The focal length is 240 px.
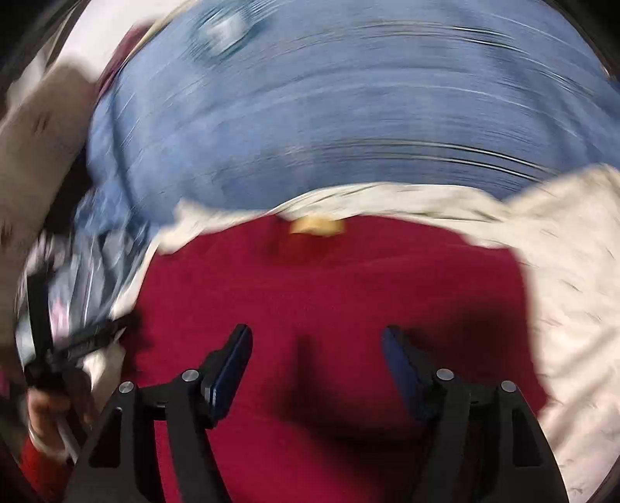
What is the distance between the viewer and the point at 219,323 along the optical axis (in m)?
0.18

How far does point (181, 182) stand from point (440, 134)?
371 mm

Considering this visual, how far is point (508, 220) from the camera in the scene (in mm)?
193

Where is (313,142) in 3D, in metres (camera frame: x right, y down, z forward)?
(0.000, -0.140, 0.250)

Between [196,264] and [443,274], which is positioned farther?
[196,264]

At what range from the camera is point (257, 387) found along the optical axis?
0.14 m

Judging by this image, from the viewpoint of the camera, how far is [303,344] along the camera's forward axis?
149mm

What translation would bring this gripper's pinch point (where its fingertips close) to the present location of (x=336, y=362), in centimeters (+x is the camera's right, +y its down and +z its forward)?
(1.3, 2.3, 0.4)

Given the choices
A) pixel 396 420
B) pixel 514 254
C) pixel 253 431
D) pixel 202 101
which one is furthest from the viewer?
pixel 202 101

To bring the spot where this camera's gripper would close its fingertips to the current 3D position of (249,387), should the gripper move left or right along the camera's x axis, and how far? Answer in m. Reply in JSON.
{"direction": "left", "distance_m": 0.043}

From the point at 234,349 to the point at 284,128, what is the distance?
255 millimetres

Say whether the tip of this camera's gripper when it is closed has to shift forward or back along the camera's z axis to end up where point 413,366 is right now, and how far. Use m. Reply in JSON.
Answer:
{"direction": "back", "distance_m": 0.053}

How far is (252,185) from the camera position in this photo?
299 mm

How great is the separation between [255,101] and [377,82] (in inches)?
5.98

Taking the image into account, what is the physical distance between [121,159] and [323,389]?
0.58 metres

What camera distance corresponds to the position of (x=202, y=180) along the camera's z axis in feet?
1.03

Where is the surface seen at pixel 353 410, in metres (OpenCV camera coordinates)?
(0.022, 0.082, 0.113)

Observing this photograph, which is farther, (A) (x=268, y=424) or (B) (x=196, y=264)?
(B) (x=196, y=264)

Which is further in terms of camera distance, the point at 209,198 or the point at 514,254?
the point at 209,198

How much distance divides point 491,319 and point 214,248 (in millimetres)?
283

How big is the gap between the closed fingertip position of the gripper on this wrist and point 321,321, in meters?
0.03

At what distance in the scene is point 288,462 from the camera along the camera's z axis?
10.4 centimetres

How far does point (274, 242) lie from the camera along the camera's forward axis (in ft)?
0.84

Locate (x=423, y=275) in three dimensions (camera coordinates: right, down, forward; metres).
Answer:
(0.080, 0.008, 0.159)

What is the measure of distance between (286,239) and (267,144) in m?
0.13

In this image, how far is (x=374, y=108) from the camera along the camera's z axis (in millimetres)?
211

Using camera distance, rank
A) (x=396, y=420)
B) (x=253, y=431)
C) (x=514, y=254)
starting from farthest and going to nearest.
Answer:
(x=514, y=254)
(x=253, y=431)
(x=396, y=420)
